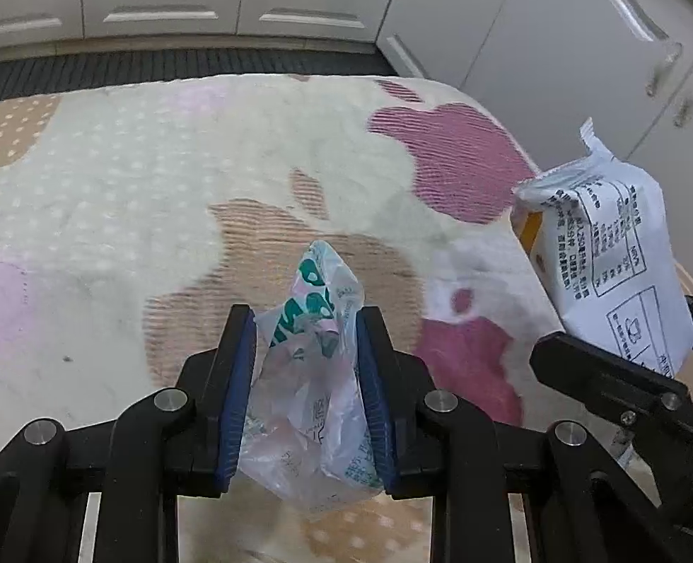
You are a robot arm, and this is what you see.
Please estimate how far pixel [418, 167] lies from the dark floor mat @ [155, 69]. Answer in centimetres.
105.5

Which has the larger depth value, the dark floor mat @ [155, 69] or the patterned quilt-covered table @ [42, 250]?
dark floor mat

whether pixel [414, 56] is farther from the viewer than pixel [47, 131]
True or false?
true

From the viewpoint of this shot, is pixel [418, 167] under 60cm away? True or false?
true

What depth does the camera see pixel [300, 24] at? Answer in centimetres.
114.6

